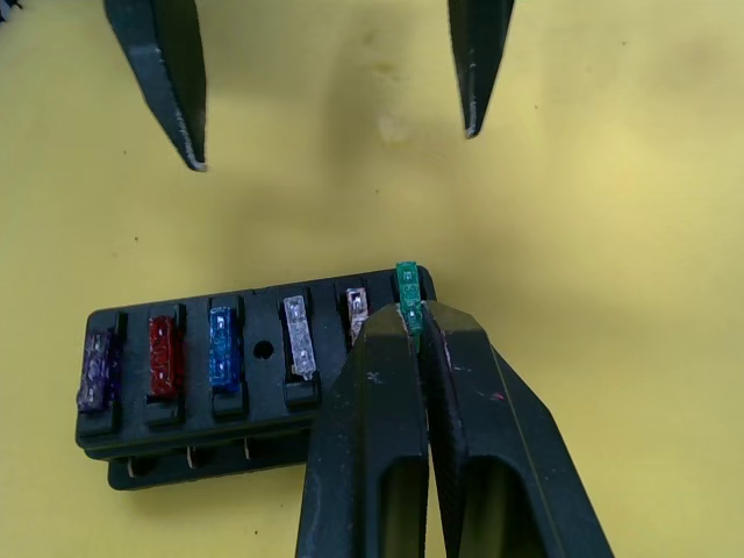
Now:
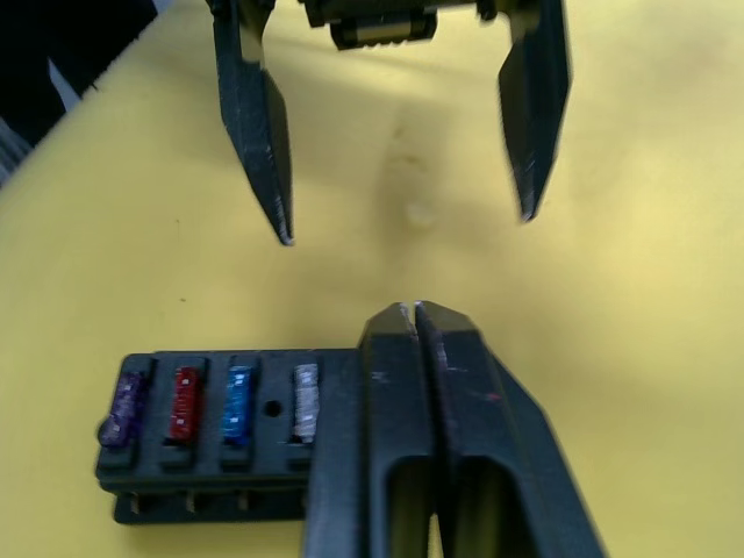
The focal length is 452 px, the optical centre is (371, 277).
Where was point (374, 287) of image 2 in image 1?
[344, 213]
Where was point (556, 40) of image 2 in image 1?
out of view
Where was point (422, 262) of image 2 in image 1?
[396, 182]
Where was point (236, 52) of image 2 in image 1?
out of view
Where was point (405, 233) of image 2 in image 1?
[376, 151]
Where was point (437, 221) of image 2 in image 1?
[412, 136]
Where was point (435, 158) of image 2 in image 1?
[408, 65]
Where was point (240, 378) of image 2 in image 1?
moved
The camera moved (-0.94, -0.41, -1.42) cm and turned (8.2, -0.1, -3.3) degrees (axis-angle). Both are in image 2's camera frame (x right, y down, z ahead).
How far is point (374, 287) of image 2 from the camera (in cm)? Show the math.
In image 1: (344, 213)
Lens distortion: small
Without the rotation = (344, 213) rotated by (-8.2, 0.1, 3.3) degrees = (347, 277)
Parallax in x = 347 - 374 = -27 px
Pixels from centre = 347 - 371 = -24 px
Depth = (focal length * move right - pixels from centre * move ahead) / parallax = (452 * (-0.94) - (-24) * (-1.42)) / (-27) = (-424.88 - 34.08) / (-27) = -458.96 / (-27) = 17.0 cm
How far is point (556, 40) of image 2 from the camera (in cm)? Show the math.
In image 1: out of view, so can't triangulate
Depth by eye: about 12.5 cm
